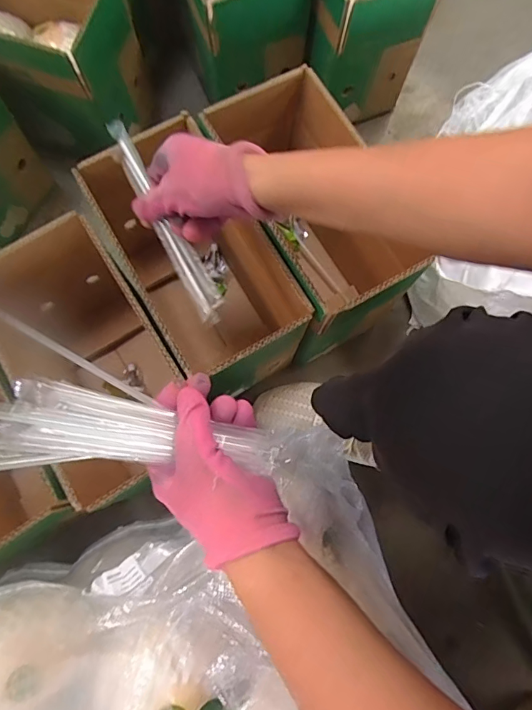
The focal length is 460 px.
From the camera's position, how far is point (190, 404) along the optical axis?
13.09 inches

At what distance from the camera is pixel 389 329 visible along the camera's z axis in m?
0.69

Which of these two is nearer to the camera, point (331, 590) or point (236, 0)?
point (331, 590)

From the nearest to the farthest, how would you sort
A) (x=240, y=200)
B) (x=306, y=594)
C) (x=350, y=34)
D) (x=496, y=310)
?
(x=306, y=594) < (x=240, y=200) < (x=496, y=310) < (x=350, y=34)

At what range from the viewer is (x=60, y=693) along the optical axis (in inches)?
14.77

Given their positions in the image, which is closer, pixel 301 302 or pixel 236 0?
pixel 301 302

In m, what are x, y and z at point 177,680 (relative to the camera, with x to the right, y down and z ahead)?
(-0.076, 0.277, 0.391)

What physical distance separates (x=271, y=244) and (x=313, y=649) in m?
0.36

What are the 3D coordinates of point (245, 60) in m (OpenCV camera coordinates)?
(-0.028, -0.392, 0.612)

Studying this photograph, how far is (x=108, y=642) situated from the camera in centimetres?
37.3

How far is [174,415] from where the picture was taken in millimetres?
347

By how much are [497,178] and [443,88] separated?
632 mm

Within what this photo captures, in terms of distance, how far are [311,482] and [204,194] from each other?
11.03 inches

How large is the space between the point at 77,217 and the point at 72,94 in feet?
0.68

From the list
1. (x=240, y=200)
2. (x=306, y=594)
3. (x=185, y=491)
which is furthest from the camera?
(x=240, y=200)

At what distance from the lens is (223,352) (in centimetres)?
66.3

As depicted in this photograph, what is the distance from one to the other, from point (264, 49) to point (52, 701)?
2.423 ft

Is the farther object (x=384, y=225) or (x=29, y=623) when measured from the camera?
(x=29, y=623)

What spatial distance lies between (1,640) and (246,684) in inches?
8.73

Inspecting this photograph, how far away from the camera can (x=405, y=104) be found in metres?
0.76

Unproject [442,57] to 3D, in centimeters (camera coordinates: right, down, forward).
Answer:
(29.4, -49.6, 76.7)

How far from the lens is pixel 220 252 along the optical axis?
683 mm

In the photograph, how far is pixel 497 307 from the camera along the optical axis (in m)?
0.50
